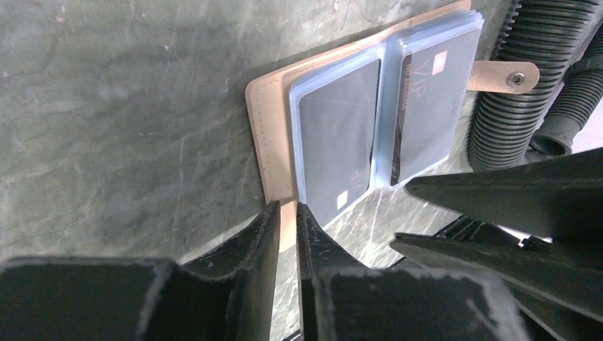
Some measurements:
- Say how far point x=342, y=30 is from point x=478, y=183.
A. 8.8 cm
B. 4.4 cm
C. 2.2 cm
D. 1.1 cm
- A. 8.8 cm
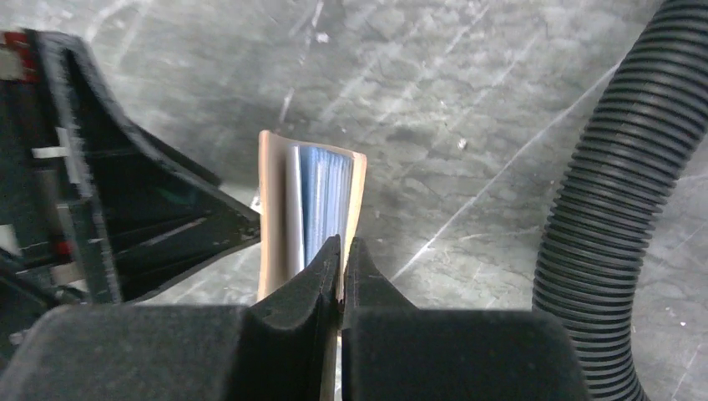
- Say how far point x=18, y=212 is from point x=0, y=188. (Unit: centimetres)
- 1.0 cm
